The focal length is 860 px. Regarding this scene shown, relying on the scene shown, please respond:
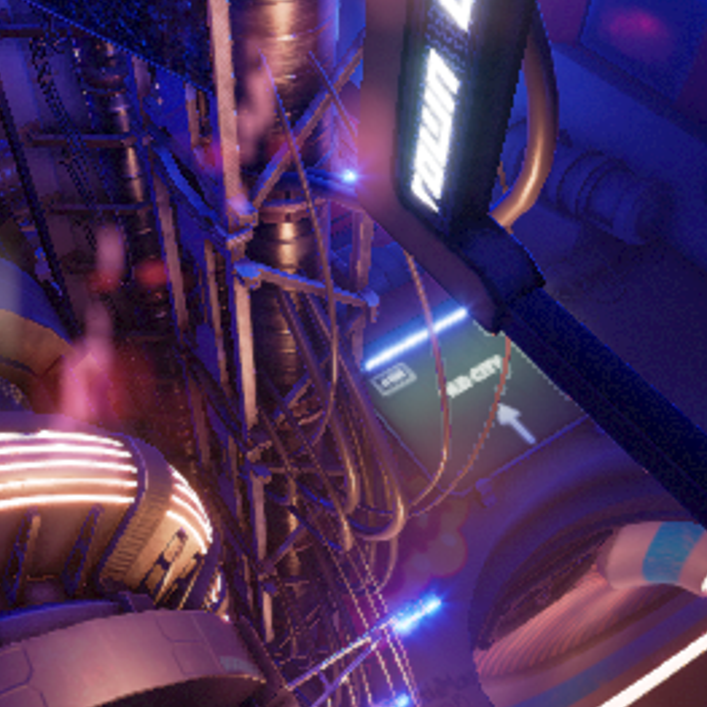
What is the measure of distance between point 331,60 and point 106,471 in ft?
16.0

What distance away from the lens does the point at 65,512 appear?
7782 mm

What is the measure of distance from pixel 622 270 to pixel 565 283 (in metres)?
2.33

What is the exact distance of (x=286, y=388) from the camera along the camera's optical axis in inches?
538

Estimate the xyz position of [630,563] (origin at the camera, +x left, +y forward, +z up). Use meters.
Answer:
(-11.67, 43.36, -8.84)

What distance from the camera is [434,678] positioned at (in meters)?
28.1

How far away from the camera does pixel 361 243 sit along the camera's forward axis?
11563 millimetres

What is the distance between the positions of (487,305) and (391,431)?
27874mm

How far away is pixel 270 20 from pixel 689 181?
3290cm

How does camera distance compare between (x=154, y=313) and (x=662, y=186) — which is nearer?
(x=154, y=313)

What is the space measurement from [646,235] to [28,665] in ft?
106

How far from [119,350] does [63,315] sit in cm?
606

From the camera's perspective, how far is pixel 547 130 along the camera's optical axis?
20.2 ft

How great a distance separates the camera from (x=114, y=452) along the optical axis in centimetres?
835

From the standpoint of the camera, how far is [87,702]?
22.4 feet

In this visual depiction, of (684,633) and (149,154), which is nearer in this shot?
(149,154)

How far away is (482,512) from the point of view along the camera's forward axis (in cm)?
3113

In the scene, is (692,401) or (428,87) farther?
(692,401)

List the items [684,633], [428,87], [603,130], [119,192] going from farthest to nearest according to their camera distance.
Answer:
[684,633], [603,130], [119,192], [428,87]

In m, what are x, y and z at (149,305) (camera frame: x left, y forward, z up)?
(3.80, 15.49, 0.91)

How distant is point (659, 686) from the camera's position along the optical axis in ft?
225

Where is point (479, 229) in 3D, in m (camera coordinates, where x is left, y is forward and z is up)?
(-0.53, 3.99, 0.58)

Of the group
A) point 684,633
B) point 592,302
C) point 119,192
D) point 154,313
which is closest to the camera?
point 119,192
